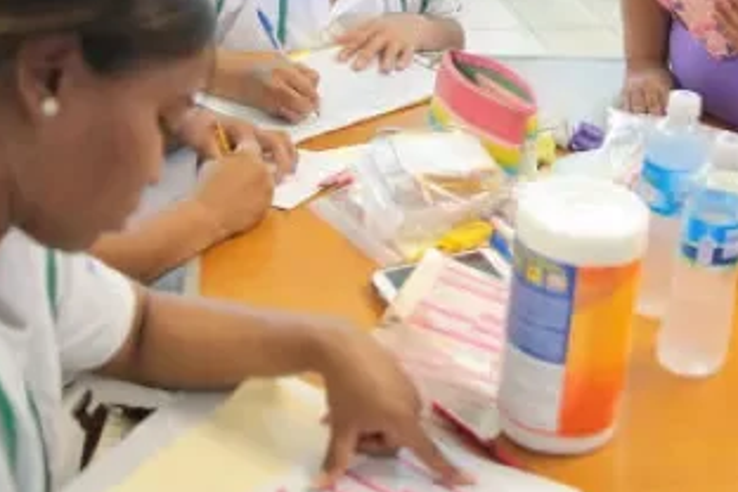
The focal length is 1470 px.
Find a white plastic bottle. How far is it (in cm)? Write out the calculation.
Pixel: (668, 192)
Edge pixels: (649, 315), (684, 91)
Span in pixels = sqrt((684 - 649)**2 + (315 - 91)**2) = 227 px
Physical span ~ 19.2 cm
Depth = focal length * physical span / span in pixels = 1470 * 19.2 / 227 = 124.3 cm
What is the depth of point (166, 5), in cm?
89.3
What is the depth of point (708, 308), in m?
1.17
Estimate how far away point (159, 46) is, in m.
0.89
